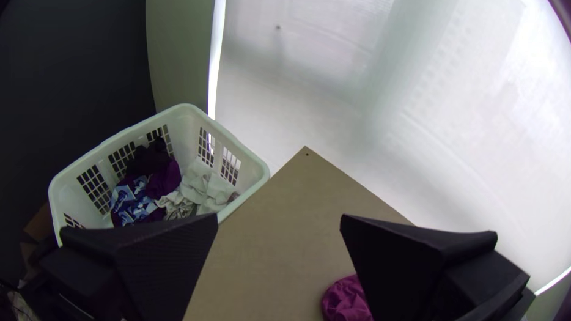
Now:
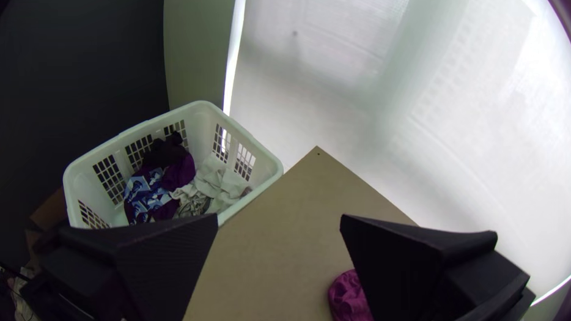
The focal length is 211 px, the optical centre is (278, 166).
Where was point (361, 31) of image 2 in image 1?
[348, 23]
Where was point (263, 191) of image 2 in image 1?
[250, 197]
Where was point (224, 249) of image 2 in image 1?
[211, 261]
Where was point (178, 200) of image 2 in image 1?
[164, 209]
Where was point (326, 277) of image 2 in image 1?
[319, 285]
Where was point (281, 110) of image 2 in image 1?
[267, 110]
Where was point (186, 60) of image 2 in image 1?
[169, 62]
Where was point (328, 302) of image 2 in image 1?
[322, 313]
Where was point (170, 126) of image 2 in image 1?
[153, 132]
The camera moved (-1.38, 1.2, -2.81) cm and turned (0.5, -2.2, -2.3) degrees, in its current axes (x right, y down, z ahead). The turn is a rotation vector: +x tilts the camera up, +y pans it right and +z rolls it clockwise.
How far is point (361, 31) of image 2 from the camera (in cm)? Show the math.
Match in image 1: (348, 23)
Lens distortion: too large to triangulate
Depth ≈ 40.3 cm
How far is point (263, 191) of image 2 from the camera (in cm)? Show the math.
Match in image 1: (250, 197)
Lens distortion: small
Corrected for the turn = (250, 197) rotated by (-0.5, 2.2, 2.3) degrees = (257, 198)
Shift in y = 198 − 191 = 7 px, too small to triangulate
Depth ≈ 49.1 cm
